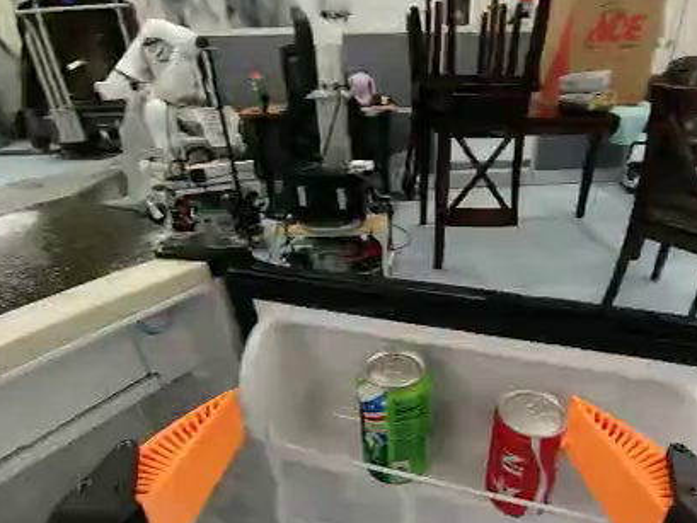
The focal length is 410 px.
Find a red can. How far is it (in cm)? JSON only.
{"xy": [527, 450], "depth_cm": 30.1}
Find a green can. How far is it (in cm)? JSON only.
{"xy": [394, 411], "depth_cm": 32.7}
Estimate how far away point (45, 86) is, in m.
4.147
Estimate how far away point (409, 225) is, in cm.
273.9
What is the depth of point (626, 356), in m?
0.302
